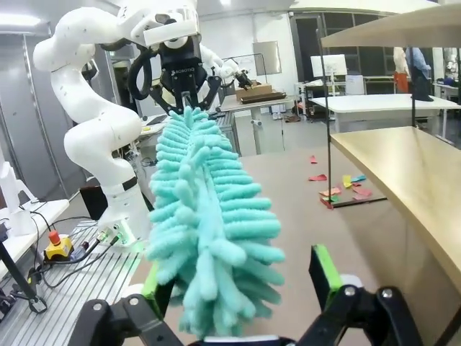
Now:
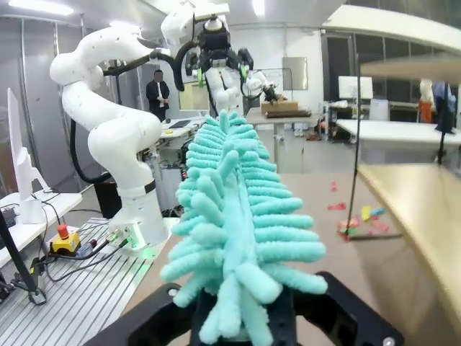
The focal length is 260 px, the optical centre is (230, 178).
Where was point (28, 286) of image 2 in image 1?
[27, 295]
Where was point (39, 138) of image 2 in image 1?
[19, 151]
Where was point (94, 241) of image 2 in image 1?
[86, 243]
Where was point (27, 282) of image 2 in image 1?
[26, 292]
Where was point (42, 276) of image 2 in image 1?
[40, 284]
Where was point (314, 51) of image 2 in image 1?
[284, 34]
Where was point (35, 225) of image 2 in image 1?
[27, 235]
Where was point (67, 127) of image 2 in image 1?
[46, 136]
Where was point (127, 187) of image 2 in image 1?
[109, 185]
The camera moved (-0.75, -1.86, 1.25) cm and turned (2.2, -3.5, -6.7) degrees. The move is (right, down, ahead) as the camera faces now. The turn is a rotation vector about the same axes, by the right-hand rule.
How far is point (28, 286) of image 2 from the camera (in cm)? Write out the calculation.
Same point in image 1: (27, 295)
Lens distortion: too large to triangulate
Depth ~ 41.5 cm
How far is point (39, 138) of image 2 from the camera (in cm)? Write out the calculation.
Same point in image 1: (19, 151)
Lens distortion: too large to triangulate
Depth ~ 308.5 cm
